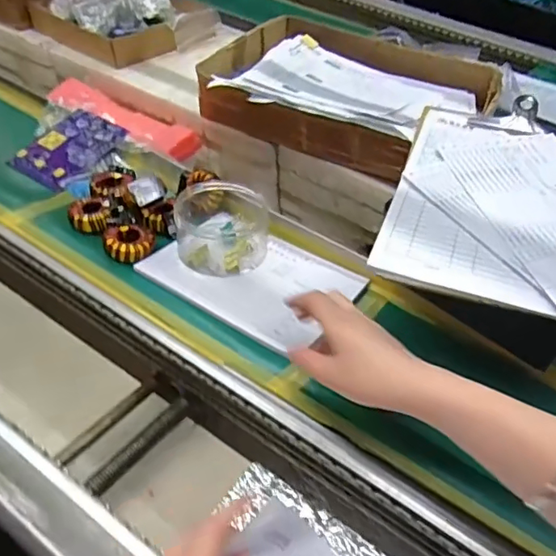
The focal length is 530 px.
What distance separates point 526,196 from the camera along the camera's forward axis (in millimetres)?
480

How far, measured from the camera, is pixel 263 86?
0.72 meters

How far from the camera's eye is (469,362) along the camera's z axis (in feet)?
1.70

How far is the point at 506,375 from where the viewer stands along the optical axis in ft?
1.61

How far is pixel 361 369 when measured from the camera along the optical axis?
0.37 metres

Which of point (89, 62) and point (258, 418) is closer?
point (258, 418)

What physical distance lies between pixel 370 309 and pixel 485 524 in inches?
9.45

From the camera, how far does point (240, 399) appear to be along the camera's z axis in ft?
1.55

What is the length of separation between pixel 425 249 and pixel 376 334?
10.1 centimetres

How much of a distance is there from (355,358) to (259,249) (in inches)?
10.24

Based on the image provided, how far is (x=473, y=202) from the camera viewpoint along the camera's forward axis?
475 millimetres

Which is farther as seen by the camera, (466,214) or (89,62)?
(89,62)

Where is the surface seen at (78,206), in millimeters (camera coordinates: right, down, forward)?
(-218, -78, 623)

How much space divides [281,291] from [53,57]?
0.59m

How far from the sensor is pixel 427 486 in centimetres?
39.8

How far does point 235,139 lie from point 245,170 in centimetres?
4.8

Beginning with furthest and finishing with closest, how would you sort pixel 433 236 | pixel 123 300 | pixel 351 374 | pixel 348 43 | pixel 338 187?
pixel 348 43
pixel 338 187
pixel 123 300
pixel 433 236
pixel 351 374

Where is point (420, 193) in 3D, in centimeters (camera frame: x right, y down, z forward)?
(13.2, -7.8, 48.6)

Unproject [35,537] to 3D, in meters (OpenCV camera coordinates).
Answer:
(-0.164, 0.176, 0.373)

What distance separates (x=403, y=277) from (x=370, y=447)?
141 millimetres

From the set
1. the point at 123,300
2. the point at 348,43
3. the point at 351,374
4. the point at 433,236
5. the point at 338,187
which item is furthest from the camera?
the point at 348,43

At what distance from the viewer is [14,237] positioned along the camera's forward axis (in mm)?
612

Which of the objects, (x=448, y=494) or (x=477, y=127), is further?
(x=477, y=127)
